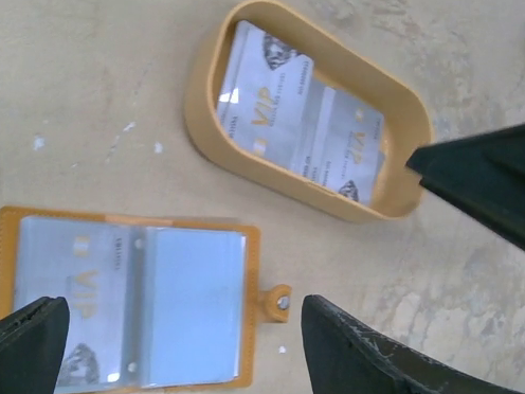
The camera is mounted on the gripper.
If I nudge the gripper to the left, will it move toward the tan tray near [344, 71]? Write 1 for yes and 0 for no. 0
Which way — left or right — should the gripper slide to avoid the card holder near [155, 278]? Right.
To get the tan tray near [344, 71] onto the card holder near [155, 278], is the required image direction down or up? Down.
